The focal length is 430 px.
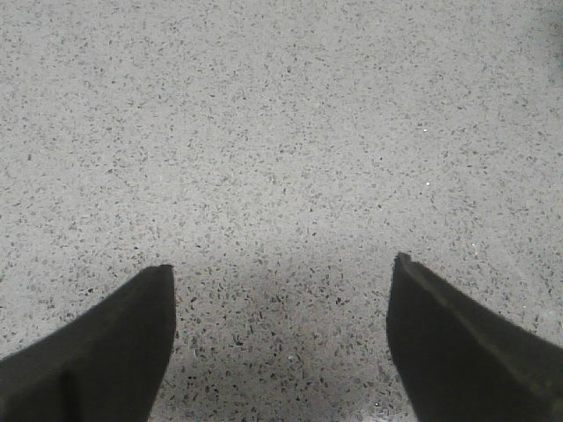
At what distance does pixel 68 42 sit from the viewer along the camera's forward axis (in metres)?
0.298

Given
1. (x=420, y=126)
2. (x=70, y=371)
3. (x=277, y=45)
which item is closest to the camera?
(x=70, y=371)

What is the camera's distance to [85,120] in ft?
0.898

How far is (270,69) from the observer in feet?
0.976

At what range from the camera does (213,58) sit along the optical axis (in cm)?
29.9

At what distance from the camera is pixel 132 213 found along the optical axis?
250 millimetres

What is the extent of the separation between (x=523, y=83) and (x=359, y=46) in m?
0.117

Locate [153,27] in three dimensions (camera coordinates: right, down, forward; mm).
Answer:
(-91, -116, 308)

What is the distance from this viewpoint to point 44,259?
9.31 inches

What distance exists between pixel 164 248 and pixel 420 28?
240mm

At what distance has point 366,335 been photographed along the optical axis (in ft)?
0.752

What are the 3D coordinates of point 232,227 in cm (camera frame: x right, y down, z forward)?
(-2.9, 2.1, 25.0)

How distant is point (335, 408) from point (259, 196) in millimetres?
120

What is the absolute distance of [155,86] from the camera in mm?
287

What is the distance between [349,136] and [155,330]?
0.202 m

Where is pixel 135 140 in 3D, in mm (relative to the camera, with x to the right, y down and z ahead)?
(-92, -32, 270)

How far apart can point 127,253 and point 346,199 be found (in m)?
0.129

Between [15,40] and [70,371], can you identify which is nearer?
[70,371]

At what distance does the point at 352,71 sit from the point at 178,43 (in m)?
0.123

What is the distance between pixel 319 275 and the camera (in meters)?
0.241

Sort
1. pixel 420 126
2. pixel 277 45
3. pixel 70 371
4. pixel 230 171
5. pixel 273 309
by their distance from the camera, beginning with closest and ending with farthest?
pixel 70 371 → pixel 273 309 → pixel 230 171 → pixel 420 126 → pixel 277 45

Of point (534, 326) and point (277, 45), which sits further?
point (277, 45)

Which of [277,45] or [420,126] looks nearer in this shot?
[420,126]
